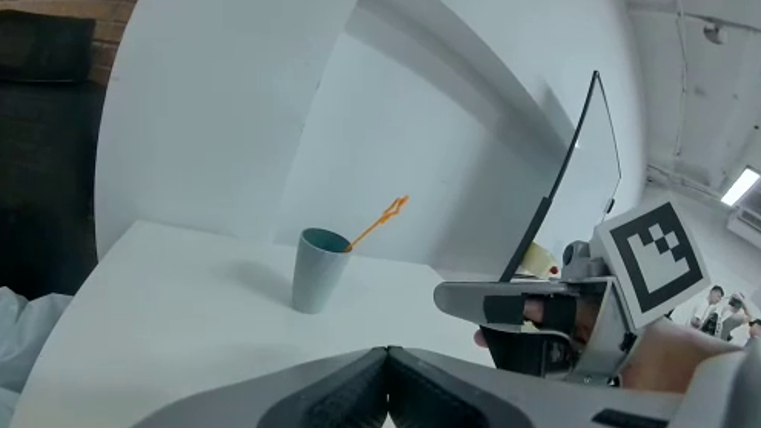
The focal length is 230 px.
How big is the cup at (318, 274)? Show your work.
True span ≈ 12.9 cm
Endpoints: (310, 312), (328, 231)
Span in pixels = sqrt((328 - 310)^2 + (312 - 231)^2) = 83 px
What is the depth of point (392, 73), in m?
0.601
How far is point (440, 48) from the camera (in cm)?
61.8
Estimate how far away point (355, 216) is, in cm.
76.5
